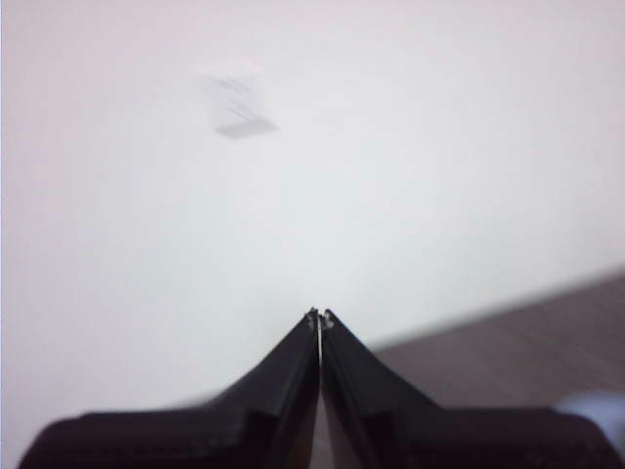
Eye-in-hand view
Guess how far point (x=544, y=270) is from the lens.

about 99.2 cm

What's the depth to point (x=371, y=404)?

about 8.0 cm

Given 130 cm, is point (x=195, y=237) nearer the camera than that? True or false?

true

Looking at this photo, would you say point (x=558, y=194) is nearer to the camera than point (x=114, y=352)? True or false?

false

